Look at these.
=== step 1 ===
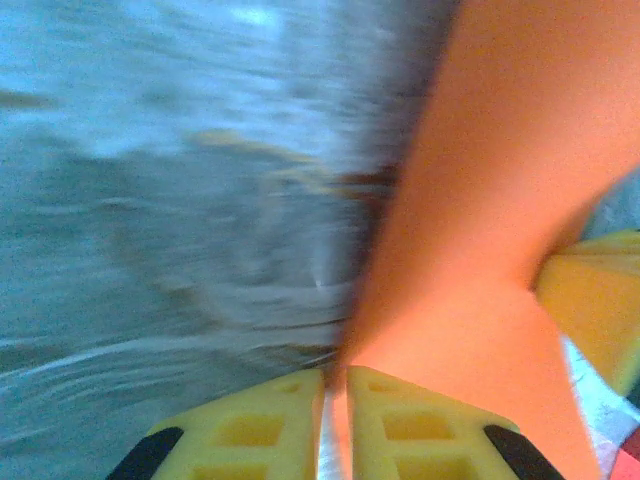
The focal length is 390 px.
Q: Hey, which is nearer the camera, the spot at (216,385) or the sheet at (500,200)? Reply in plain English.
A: The spot at (216,385) is the nearer one.
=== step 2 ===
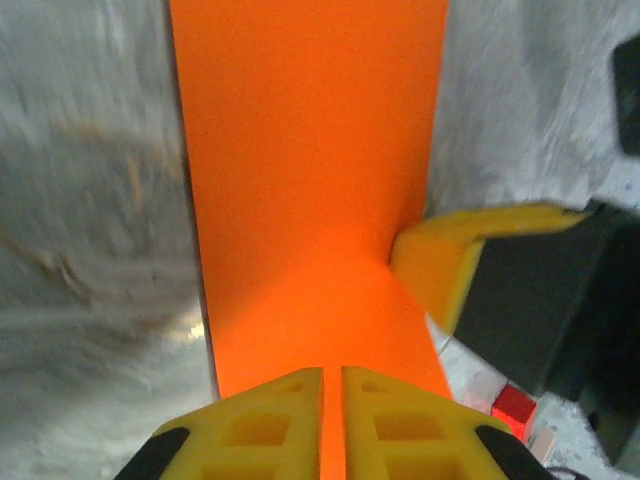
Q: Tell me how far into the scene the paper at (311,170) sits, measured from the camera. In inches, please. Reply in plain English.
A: Approximately 4.4 inches.
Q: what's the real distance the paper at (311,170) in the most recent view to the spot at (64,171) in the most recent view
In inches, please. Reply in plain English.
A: Approximately 2.4 inches.
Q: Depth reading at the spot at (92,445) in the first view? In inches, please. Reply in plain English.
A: That's 2.7 inches.
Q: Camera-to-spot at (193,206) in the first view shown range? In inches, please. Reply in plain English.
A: The spot at (193,206) in the first view shown sits about 2.4 inches away.
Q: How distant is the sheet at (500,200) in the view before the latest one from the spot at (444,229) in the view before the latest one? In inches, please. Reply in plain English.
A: My estimate is 0.8 inches.
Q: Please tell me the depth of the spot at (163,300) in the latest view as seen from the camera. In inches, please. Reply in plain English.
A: Close to 3.6 inches.
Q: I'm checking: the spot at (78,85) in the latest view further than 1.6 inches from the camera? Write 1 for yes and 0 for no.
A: 1
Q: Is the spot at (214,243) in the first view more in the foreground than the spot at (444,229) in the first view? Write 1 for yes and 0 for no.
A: 1
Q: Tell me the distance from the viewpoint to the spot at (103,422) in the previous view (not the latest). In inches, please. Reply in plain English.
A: It's roughly 2.7 inches from the lens.
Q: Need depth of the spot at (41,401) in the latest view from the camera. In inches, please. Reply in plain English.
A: 3.1 inches or so.
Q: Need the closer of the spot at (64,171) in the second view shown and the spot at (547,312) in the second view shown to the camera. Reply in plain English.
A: The spot at (64,171) in the second view shown is the nearer one.
